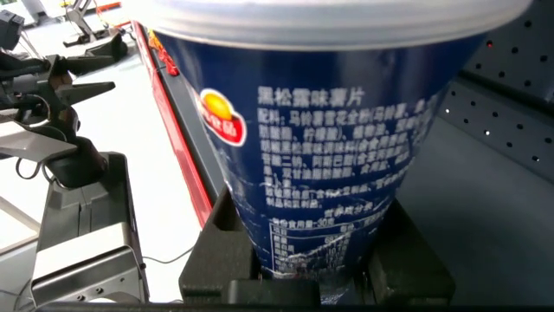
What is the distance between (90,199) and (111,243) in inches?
4.81

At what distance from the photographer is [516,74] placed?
0.921 feet

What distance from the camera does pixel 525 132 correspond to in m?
0.273

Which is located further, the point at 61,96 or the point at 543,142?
the point at 61,96

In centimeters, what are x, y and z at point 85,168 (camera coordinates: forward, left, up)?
(51.6, 35.0, -2.5)

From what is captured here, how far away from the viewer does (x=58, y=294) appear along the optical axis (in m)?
0.418

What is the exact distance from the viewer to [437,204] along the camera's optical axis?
27.5 cm

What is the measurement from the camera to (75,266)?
421mm

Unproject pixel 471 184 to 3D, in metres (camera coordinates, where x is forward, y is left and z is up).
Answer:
(0.283, -0.198, -0.029)

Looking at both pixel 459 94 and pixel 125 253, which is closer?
pixel 459 94

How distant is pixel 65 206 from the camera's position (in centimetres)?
50.8

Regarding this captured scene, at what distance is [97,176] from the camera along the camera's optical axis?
539mm

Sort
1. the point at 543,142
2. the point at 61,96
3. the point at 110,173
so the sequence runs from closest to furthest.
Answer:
the point at 543,142, the point at 61,96, the point at 110,173

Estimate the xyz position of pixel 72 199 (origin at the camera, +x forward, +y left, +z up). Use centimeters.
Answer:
(51.6, 37.4, -8.2)

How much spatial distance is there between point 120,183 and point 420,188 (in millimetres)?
509

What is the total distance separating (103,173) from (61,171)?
68 millimetres

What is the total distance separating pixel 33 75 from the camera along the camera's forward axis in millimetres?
409

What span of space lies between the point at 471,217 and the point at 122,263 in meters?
0.476

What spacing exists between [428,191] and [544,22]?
0.180 meters

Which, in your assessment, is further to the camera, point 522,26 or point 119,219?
point 119,219

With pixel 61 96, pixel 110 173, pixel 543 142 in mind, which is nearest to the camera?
pixel 543 142

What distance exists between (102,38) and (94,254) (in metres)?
2.774

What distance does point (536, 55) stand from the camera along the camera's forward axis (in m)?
0.263
